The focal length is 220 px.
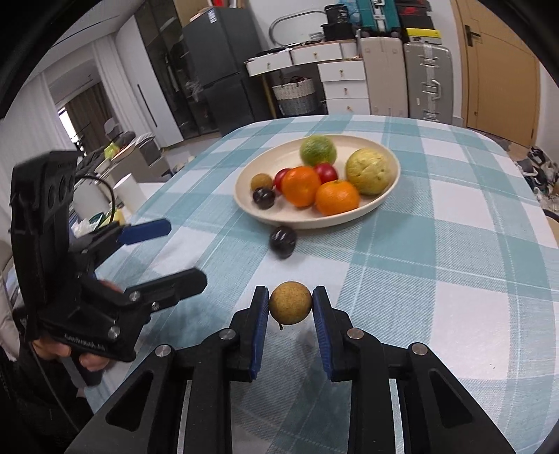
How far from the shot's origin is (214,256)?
0.698ft

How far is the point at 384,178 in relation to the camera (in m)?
0.18

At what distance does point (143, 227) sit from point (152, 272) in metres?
0.07

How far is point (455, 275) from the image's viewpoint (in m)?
0.13

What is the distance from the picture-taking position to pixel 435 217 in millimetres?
177

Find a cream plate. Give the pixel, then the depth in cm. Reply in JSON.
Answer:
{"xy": [386, 195], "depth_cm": 17.3}

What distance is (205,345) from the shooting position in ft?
0.23

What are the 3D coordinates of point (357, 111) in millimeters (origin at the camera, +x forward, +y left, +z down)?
(1367, -521, -1004)

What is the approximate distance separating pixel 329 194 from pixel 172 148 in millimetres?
3415

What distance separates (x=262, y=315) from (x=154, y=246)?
24.0 centimetres

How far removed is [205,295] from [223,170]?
256mm

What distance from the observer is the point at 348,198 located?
0.583 feet

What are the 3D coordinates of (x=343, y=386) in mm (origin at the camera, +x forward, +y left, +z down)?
(108, -33, 89)

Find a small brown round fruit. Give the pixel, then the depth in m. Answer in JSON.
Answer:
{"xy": [290, 303], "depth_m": 0.112}

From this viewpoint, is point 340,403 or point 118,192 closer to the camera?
point 340,403

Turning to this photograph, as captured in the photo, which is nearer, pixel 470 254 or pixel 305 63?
pixel 470 254

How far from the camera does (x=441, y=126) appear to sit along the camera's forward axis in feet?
1.06

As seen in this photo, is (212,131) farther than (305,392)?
Yes

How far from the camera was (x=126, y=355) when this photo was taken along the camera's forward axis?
0.235ft
